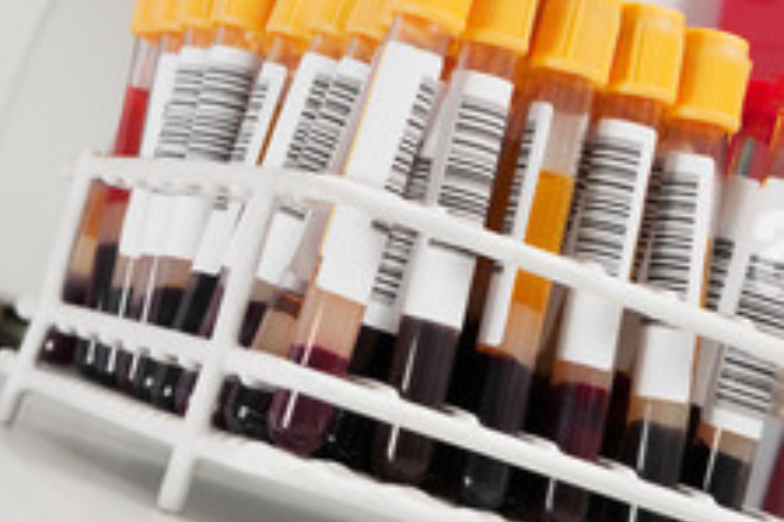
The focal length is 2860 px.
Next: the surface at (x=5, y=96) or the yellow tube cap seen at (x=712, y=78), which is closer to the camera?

yellow tube cap seen at (x=712, y=78)

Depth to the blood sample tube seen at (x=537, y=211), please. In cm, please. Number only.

56.5

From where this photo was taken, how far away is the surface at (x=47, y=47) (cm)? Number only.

85.2

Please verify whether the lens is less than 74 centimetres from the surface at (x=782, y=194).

yes

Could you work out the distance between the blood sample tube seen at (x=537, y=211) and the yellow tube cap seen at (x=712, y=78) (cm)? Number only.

4.5

